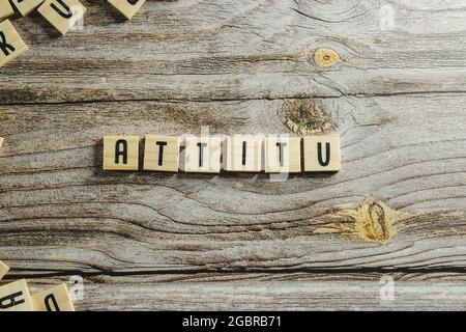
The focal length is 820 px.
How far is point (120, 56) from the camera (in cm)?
44.8
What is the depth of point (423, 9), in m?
0.449
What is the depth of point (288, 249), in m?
0.440
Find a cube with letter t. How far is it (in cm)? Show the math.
Position in the image: (162, 153)
Opposite edges: (154, 135), (169, 171)
Apparent size = sqrt((169 - 154)^2 + (171 - 135)^2) = 39 px
Actual size ≈ 2.1 cm
Distance from the camera = focal length * actual size / apparent size = 820 * 2.1 / 39 = 44.2 cm
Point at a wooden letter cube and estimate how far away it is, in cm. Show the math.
Position in the image: (53, 300)
Opposite edges: (32, 301), (70, 299)
Apparent size = sqrt((70 - 32)^2 + (301 - 299)^2) = 38 px
Actual size ≈ 2.0 cm
Distance from the camera = focal length * actual size / apparent size = 820 * 2.0 / 38 = 43.2 cm
